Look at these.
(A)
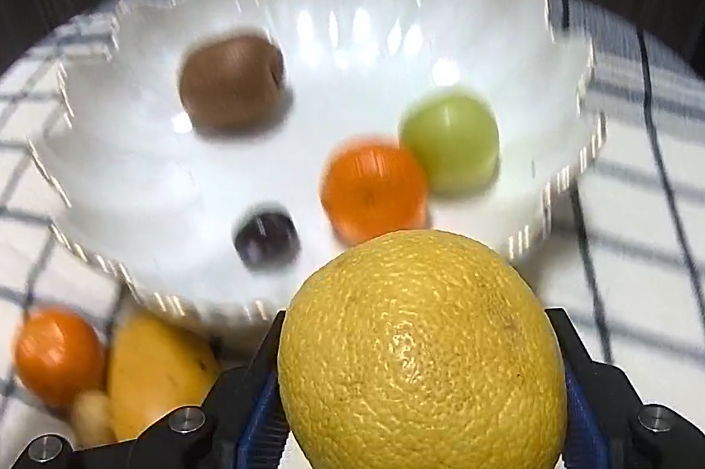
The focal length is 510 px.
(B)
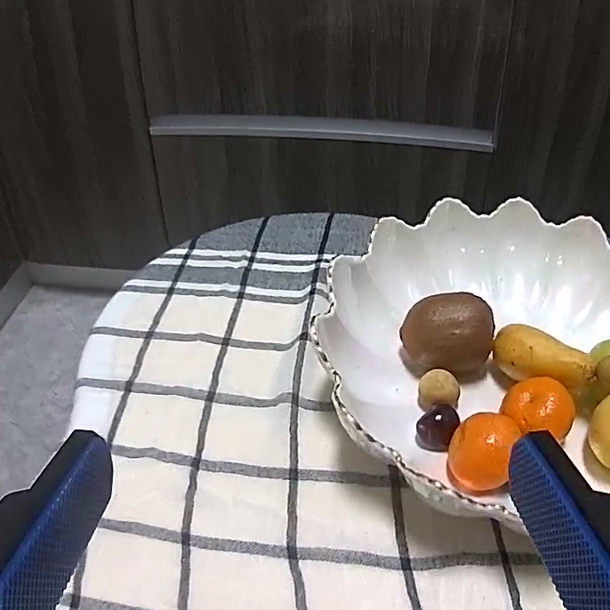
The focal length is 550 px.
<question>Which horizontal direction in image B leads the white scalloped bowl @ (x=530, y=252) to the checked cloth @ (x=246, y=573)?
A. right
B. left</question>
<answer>B</answer>
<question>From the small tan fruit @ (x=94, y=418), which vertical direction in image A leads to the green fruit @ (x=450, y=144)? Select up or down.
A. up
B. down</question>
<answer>A</answer>
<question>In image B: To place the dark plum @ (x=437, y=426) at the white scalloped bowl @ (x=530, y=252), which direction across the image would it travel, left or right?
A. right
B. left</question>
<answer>A</answer>
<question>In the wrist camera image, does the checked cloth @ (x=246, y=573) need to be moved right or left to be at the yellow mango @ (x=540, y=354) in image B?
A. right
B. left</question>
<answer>A</answer>
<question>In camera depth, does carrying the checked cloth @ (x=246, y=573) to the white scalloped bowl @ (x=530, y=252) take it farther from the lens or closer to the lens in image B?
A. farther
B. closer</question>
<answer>A</answer>
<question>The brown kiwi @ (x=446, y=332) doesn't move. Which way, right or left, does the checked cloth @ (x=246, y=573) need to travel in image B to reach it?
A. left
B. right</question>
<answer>B</answer>
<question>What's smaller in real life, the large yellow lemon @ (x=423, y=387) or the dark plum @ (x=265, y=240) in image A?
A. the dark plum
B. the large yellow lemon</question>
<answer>A</answer>
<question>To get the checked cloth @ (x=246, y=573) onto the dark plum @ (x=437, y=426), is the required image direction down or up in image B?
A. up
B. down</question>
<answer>A</answer>
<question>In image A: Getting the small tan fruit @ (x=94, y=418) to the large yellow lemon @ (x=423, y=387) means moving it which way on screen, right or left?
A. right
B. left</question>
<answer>A</answer>
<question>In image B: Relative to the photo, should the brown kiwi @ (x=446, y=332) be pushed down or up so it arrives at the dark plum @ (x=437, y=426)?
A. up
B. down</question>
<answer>B</answer>
